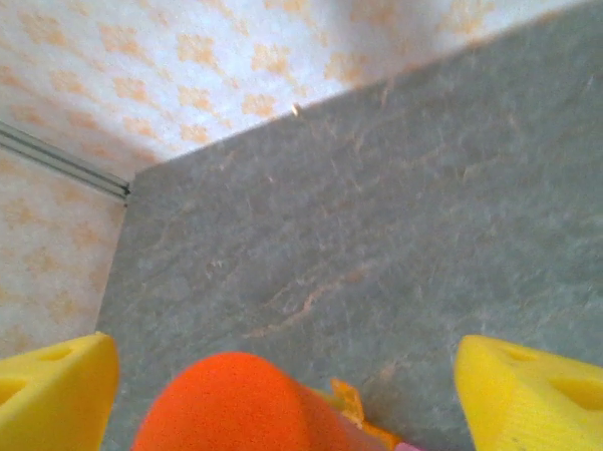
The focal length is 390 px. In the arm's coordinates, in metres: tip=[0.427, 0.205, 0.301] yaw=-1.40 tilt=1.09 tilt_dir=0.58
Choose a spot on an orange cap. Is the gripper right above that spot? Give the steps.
Orange cap: pixel (232, 403)
Where the gripper would land: (514, 396)
Gap right in the picture ≈ -0.016 m
Gap up in the picture ≈ -0.010 m
Picture right, in the arm's axes = (cos(yaw), sin(yaw)) = (cos(-1.40), sin(-1.40)) = (0.170, -0.985)
Picture up, in the arm's axes = (-sin(yaw), cos(yaw)) = (0.985, 0.170)
Move = gap right × picture right + gap up × picture up = -0.016 × (0.170, -0.985) + (-0.010) × (0.985, 0.170) = (-0.013, 0.014) m
Goal = tip + move = (0.427, 0.205) + (-0.013, 0.014) = (0.414, 0.219) m
Distance to move = √((-0.013)² + 0.014²) = 0.019 m
Lined up (within 0.02 m)? 0.019 < 0.02, so yes
